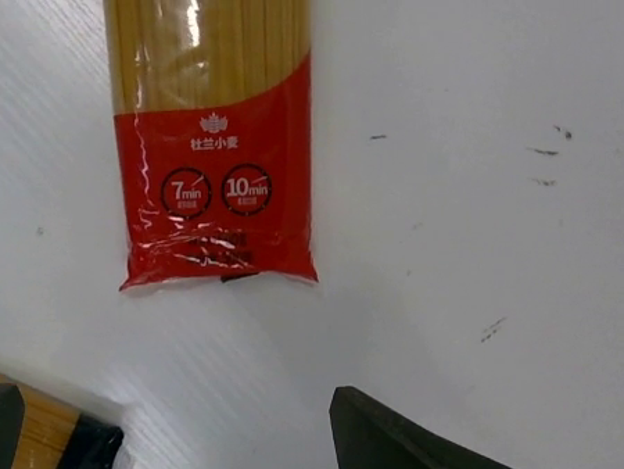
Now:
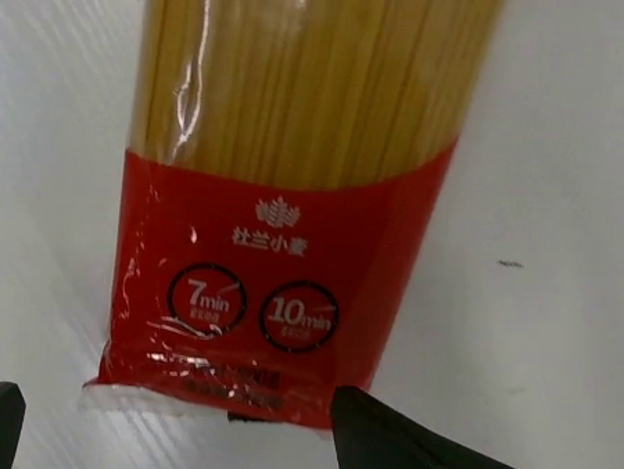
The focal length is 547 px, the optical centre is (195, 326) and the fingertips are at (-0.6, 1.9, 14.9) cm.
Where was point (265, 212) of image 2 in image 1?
[206, 125]
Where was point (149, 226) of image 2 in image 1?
[139, 156]
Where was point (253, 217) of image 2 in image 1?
[200, 130]
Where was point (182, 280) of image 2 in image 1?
[167, 184]
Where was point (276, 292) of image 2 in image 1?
[227, 175]
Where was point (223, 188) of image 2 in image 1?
[178, 116]
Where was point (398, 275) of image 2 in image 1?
[301, 147]
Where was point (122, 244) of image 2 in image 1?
[125, 175]
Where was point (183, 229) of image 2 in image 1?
[160, 151]
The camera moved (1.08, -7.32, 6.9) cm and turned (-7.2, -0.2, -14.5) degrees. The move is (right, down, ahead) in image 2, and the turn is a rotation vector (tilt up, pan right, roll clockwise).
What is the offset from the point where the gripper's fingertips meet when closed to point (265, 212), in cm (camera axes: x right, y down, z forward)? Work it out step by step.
Same point in image 1: (206, 125)
Lens distortion: small
Corrected for the turn = (206, 125) rotated by (7.2, 0.2, 14.5) degrees = (270, 54)
Parallax in y = 54 - 212 = -158 px
Pixels from centre = 54 - 326 = -272 px
Depth = (focal length × move down - pixels from centre × move ahead) / parallax = (547 × (-7.32) - (-272) × 6.9) / (-158) = (-4004.04 - (-1876.8)) / (-158) = -2127.24 / (-158) = 13.5 cm
Right of the camera = (x - centre x) × depth / focal length = (265 - 195) × 13.5 / 547 = 1.7 cm
Down from the camera = (y - centre y) × depth / focal length = (212 - 326) × 13.5 / 547 = -2.8 cm
Offset = (right, down, depth) - fingertips = (1.7, -2.8, 13.5) - (-0.6, 1.9, 14.9) = (2.3, -4.7, -1.4) cm
Between the fingers? no
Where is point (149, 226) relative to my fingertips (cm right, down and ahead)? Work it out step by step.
Same point in image 1: (139, 156)
Lens distortion: small
Corrected for the turn = (139, 156) rotated by (7.2, 0.2, 14.5) degrees = (194, 69)
Parallax in y = 69 - 226 = -157 px
Pixels from centre = 69 - 326 = -257 px
Depth = (focal length × move down - pixels from centre × move ahead) / parallax = (547 × (-7.32) - (-257) × 6.9) / (-157) = (-4004.04 - (-1773.3)) / (-157) = -2230.74 / (-157) = 14.2 cm
Right of the camera = (x - centre x) × depth / focal length = (149 - 195) × 14.2 / 547 = -1.2 cm
Down from the camera = (y - centre y) × depth / focal length = (226 - 326) × 14.2 / 547 = -2.6 cm
Offset = (right, down, depth) - fingertips = (-1.2, -2.6, 14.2) - (-0.6, 1.9, 14.9) = (-0.6, -4.5, -0.7) cm
Between the fingers? no
